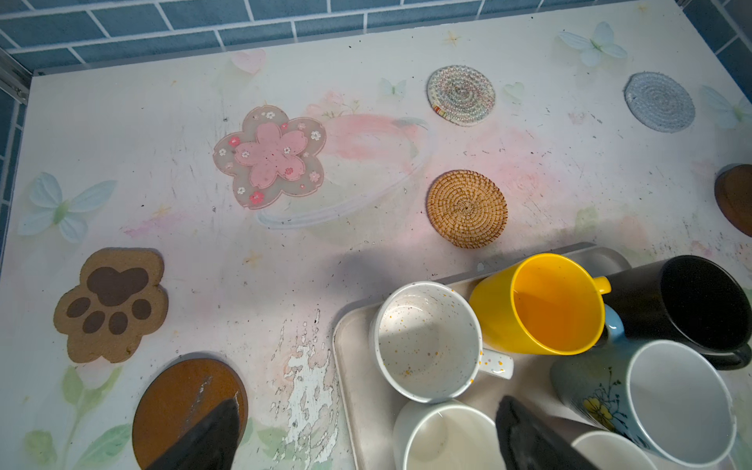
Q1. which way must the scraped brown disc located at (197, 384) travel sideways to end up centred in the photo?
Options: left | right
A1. right

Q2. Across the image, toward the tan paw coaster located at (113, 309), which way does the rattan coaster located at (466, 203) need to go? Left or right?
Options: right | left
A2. left

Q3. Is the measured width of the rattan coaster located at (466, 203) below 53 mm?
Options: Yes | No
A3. No

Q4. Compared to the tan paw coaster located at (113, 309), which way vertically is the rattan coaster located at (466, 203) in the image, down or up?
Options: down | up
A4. up

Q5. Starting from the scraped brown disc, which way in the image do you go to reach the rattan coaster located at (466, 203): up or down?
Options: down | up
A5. up

